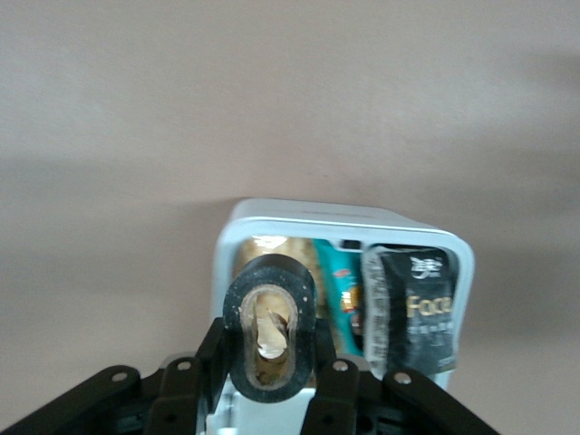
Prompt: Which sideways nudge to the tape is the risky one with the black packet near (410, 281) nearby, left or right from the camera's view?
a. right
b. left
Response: a

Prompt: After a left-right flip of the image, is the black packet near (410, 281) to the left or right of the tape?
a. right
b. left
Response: b

